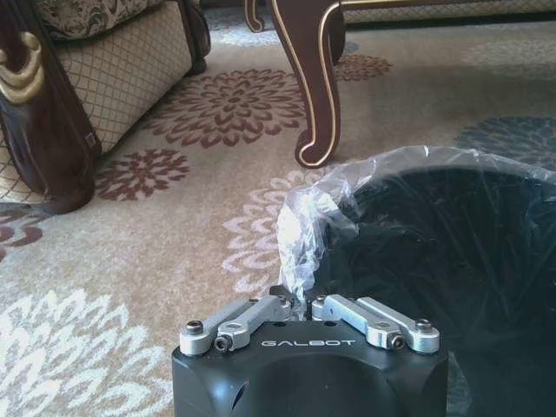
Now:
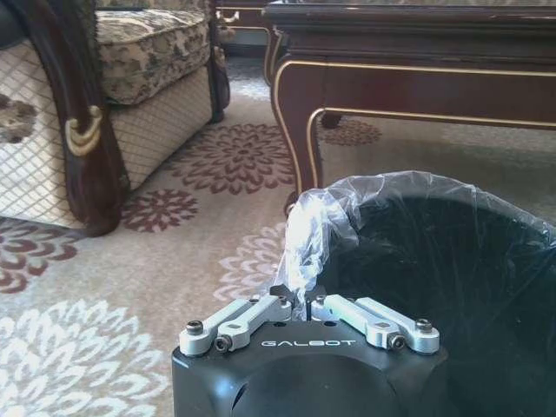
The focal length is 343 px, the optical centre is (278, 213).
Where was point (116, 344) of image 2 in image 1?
[101, 344]
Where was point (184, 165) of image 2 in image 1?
[166, 121]
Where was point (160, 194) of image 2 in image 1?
[141, 155]
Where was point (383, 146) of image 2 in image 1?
[396, 76]
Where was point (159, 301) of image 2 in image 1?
[152, 281]
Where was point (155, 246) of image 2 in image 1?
[141, 215]
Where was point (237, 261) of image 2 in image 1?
[246, 222]
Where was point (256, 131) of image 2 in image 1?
[246, 77]
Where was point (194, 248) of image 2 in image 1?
[189, 213]
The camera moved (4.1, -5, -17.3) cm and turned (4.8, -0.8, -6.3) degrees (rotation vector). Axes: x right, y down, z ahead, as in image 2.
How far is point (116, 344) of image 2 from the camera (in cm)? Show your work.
Match in image 1: (101, 344)
Lens distortion: small
Corrected for the turn = (101, 344) rotated by (-4.8, 0.8, 6.3) degrees = (86, 356)
Shift in x = 86 - 116 = -30 px
Pixels from centre = 86 - 278 = -192 px
Depth = (focal length * move right - pixels from centre * move ahead) / shift = (343 * 4.1 - (-192) * (-17.3)) / (-30) = (1406.3 - 3321.6) / (-30) = -1915.3 / (-30) = 63.8 cm
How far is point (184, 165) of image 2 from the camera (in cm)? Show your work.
Match in image 1: (166, 121)
Lens distortion: small
Corrected for the turn = (166, 121) rotated by (-4.8, 0.8, 6.3) degrees = (182, 140)
Shift in y = 140 - 165 = -25 px
Pixels from centre = 140 - 213 = -73 px
Depth = (focal length * move down - pixels from centre * move ahead) / shift = (343 * (-5) - (-73) * (-17.3)) / (-25) = (-1715 - 1262.9) / (-25) = -2977.9 / (-25) = 119.1 cm
